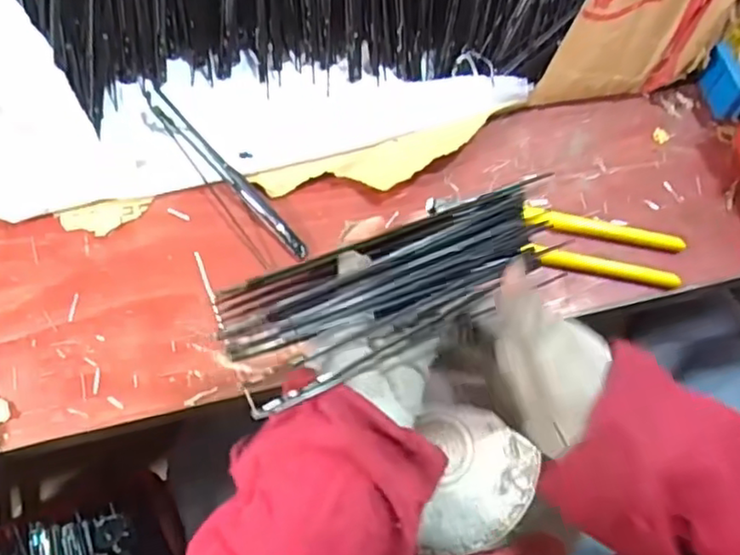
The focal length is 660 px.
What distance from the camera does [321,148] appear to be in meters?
0.549

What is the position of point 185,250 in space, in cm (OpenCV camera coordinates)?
(-14.8, -2.1, 53.5)

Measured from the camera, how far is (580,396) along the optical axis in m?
0.340

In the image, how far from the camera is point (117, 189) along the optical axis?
554 mm

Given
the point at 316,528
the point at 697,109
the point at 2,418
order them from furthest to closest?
the point at 697,109 → the point at 2,418 → the point at 316,528

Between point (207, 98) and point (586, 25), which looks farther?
point (207, 98)

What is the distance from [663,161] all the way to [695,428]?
280mm

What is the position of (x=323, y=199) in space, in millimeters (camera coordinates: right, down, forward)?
(-38, -63, 541)

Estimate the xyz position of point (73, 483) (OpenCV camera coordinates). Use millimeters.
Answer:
(-523, 364, 1162)

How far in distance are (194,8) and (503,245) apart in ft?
1.137

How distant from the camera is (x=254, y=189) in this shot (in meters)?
0.541

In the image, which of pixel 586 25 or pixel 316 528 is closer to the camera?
pixel 316 528

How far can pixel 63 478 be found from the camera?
3.813 ft

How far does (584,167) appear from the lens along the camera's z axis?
54.2 cm

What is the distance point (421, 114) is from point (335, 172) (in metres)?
0.085

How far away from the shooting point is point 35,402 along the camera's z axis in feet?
1.641

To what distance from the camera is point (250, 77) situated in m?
0.591

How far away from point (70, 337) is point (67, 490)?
2.573 feet

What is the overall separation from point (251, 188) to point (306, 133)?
67 millimetres

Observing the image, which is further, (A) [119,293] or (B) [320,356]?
(A) [119,293]

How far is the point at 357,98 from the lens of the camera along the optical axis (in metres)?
0.570

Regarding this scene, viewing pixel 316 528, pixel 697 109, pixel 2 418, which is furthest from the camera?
pixel 697 109

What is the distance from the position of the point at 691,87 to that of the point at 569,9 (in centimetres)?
13.3
